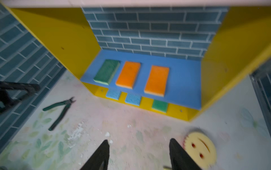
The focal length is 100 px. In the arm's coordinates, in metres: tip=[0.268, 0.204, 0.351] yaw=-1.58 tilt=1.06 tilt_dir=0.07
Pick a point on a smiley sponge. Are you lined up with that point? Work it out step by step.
Smiley sponge: pixel (200, 148)
Going straight down, the gripper lands at: (149, 153)
Offset right in the image: about 0.180 m
Offset up in the image: about 0.010 m
Image right, in the arm's axes = (cos(yaw), sin(yaw)) = (cos(-1.58), sin(-1.58)) = (-0.009, -1.000)
Image up, in the arm's axes = (-sin(yaw), cos(yaw)) = (1.000, -0.009)
Move = offset right * image right + offset up * image up = 0.180 * (-0.009, -1.000) + 0.010 * (1.000, -0.009) = (0.008, -0.180) m
New position = tip + move = (0.268, 0.204) + (0.008, -0.180) = (0.276, 0.024) m
Distance to move = sqrt(0.008^2 + (-0.180)^2) = 0.180 m
Lined up (within 0.02 m)? 0.180 >= 0.02, so no
